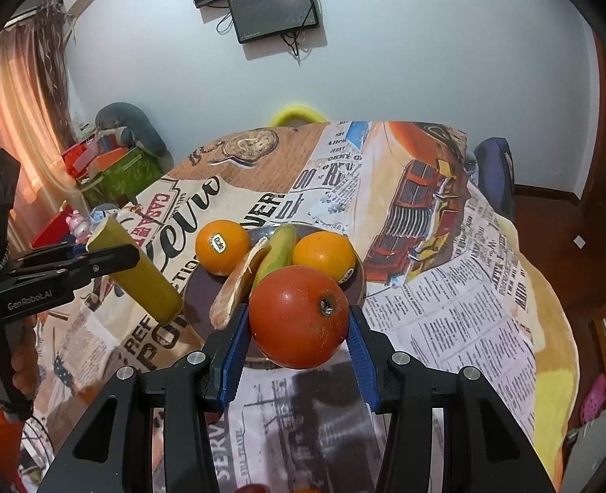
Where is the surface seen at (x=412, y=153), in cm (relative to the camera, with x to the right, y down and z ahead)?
(19.3, -16.4, 38.2)

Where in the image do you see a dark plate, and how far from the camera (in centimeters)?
[355, 275], 25.2 centimeters

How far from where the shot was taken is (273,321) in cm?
9.7

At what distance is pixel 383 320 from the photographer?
0.210m

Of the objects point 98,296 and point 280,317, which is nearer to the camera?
point 280,317

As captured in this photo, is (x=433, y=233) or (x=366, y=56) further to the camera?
(x=366, y=56)

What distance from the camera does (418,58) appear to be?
0.828 m

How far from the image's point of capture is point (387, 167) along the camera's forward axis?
37.1cm

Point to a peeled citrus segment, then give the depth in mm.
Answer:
(240, 288), 220 mm

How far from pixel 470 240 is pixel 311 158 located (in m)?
0.331

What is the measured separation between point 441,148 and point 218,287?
17.69 inches

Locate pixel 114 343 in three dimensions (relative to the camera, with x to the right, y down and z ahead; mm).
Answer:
(-241, 123, 229)

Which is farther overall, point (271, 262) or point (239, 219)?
point (239, 219)

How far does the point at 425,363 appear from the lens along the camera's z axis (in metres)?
0.170

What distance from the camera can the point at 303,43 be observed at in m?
0.888

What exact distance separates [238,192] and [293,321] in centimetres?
37.9

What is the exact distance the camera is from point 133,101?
113.4cm

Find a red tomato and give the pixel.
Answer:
[299, 316]

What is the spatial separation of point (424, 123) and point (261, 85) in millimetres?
960

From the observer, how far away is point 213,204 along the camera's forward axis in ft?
1.349
